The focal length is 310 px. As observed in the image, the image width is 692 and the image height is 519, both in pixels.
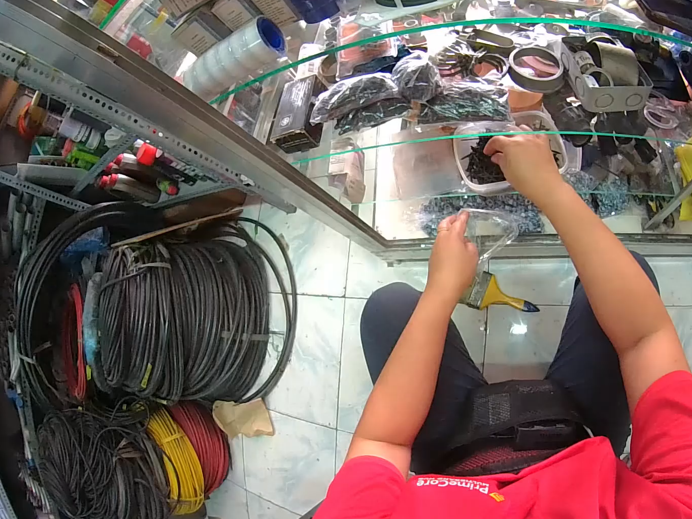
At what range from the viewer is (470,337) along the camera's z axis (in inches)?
29.01

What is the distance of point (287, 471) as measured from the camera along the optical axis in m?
0.926

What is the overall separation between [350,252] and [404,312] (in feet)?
1.697

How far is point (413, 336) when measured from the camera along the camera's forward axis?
36.4 centimetres

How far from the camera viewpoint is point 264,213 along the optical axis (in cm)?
118.0

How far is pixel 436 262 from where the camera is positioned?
15.86 inches

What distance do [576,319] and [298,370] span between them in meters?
0.827

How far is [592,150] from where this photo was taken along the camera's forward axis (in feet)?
1.565

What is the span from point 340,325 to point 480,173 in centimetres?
63.3

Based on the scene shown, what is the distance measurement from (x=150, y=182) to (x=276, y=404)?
3.120 ft

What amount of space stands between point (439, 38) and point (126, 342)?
1.001m

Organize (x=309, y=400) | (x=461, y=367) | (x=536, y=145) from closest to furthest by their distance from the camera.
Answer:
1. (x=536, y=145)
2. (x=461, y=367)
3. (x=309, y=400)

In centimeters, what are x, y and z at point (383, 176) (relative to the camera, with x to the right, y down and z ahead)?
(9.4, -21.6, 78.4)

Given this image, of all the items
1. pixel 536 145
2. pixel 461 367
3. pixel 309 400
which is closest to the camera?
pixel 536 145

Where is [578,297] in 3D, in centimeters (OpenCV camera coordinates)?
(32.6, 5.1, 35.1)

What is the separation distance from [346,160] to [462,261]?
28.3 centimetres

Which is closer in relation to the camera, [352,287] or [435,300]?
[435,300]

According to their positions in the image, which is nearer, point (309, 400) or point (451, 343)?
point (451, 343)

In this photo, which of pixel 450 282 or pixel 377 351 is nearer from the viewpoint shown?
pixel 450 282

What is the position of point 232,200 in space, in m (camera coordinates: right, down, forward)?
(-0.477, -0.244, 1.228)

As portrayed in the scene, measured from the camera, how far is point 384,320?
0.463 metres

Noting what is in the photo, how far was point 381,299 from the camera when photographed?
0.468 meters

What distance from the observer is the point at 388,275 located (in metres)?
0.886
